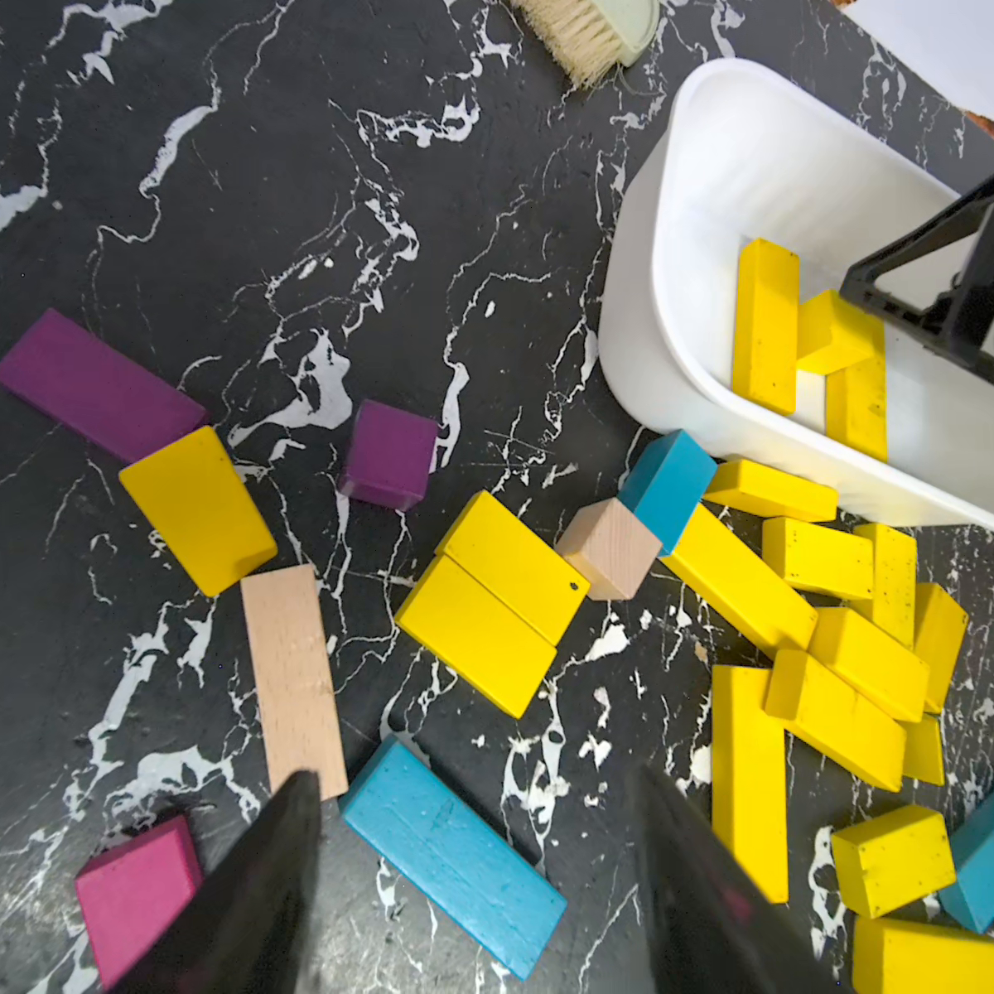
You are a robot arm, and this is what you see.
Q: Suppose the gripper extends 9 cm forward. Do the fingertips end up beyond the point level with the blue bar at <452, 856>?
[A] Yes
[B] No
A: [A]
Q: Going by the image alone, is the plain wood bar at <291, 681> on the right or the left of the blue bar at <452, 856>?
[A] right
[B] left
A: [B]
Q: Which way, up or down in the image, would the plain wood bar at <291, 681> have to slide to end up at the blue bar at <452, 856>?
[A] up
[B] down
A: [B]
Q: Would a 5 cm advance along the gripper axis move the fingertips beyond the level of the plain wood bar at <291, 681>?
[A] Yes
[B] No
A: [B]
